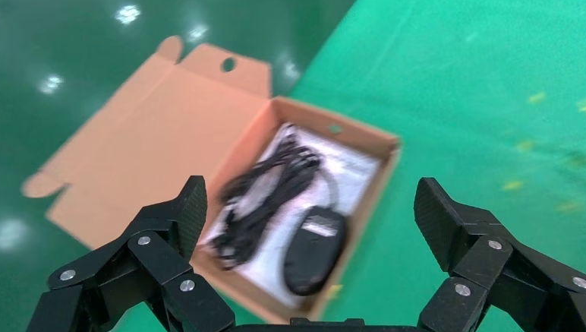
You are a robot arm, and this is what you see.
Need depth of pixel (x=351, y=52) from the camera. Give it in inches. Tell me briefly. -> The z-distance from the camera to pixel (x=351, y=52) is 18.9 inches.
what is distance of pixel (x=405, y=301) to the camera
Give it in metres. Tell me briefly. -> Pixel (x=405, y=301) is at a depth of 0.321 metres.
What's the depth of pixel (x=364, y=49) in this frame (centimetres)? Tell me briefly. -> Seen from the camera, pixel (x=364, y=49) lies at a depth of 47.6 centimetres.
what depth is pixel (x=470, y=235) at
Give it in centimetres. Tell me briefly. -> Seen from the camera, pixel (x=470, y=235) lies at a depth of 11.1 centimetres.
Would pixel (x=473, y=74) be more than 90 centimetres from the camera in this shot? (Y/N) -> N
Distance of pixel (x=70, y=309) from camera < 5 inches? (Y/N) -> Y
